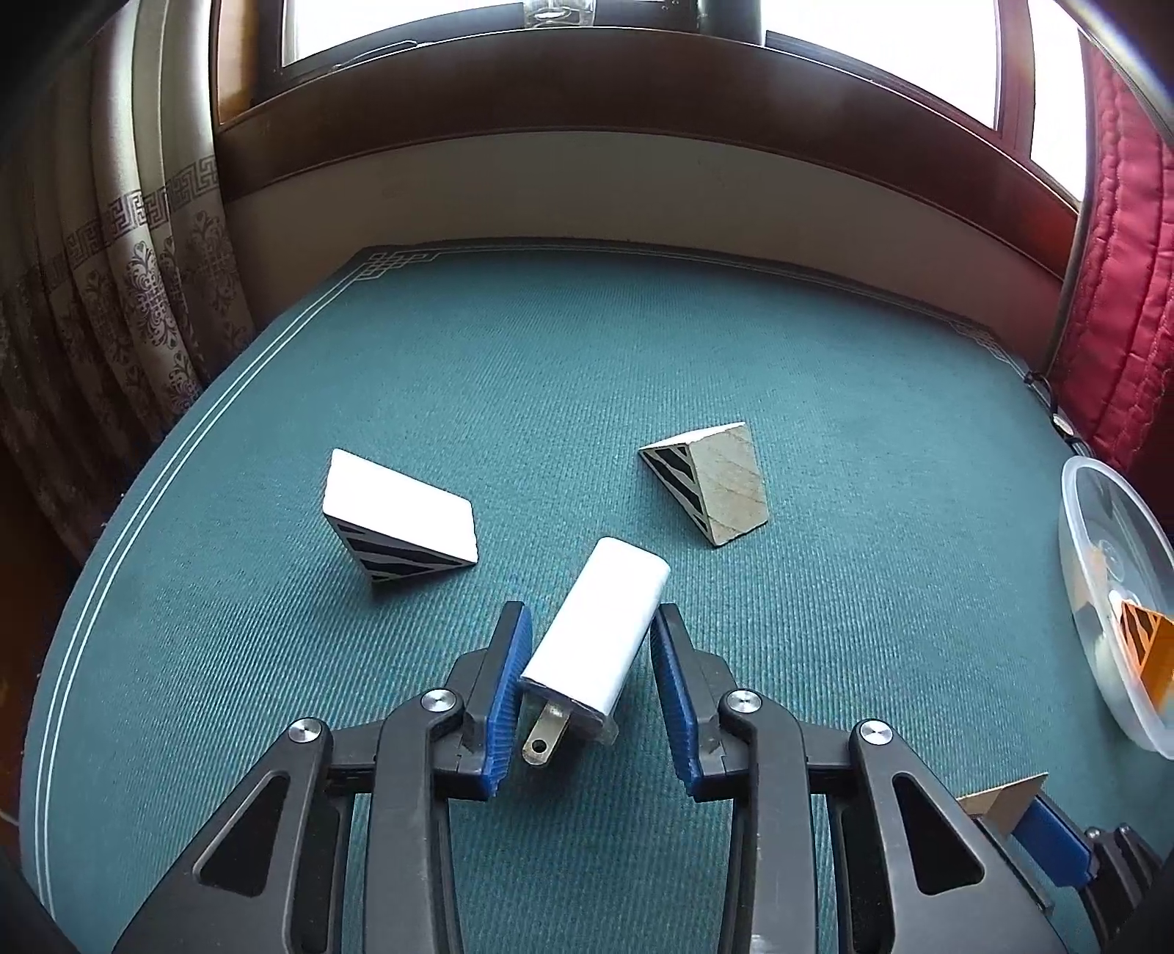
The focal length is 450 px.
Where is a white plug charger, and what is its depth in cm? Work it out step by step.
Position in the image: (598, 631)
Edges: (541, 641), (629, 670)
Size in the image = √((629 − 541)² + (670 − 641)²) = 93 px
Real size ≈ 2.0 cm
Depth = focal length × real size ÷ size in the image = 450 × 2.0 ÷ 93 = 9.7 cm
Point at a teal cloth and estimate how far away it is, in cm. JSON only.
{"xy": [588, 353], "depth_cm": 25.4}
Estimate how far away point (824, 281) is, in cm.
37.0
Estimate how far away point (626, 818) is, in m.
0.102
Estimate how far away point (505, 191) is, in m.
0.365
